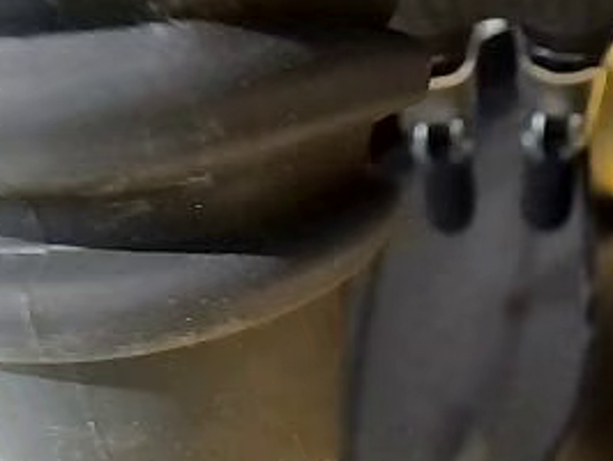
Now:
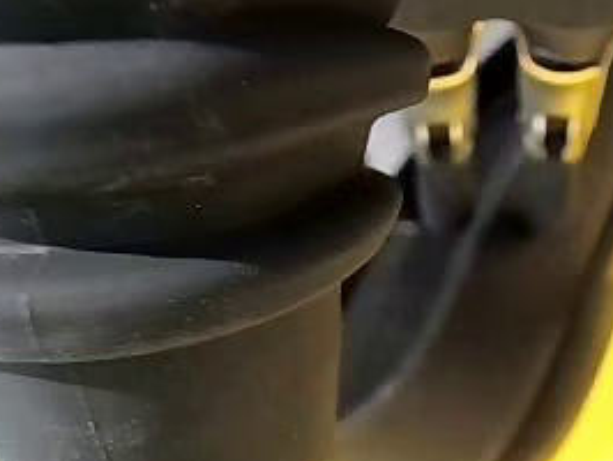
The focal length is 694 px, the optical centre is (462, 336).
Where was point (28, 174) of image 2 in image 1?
on the gripper
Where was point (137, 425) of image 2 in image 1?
on the gripper
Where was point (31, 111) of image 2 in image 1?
on the gripper
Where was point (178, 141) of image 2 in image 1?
on the gripper
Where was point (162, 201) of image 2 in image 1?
on the gripper
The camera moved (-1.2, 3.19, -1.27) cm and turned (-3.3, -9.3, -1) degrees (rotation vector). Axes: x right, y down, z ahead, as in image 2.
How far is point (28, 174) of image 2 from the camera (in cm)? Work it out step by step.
In image 1: it moves with the camera, so can't triangulate
Depth ≈ 4.8 cm
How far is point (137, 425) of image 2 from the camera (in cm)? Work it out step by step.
In image 1: it moves with the camera, so can't triangulate
Depth ≈ 6.2 cm
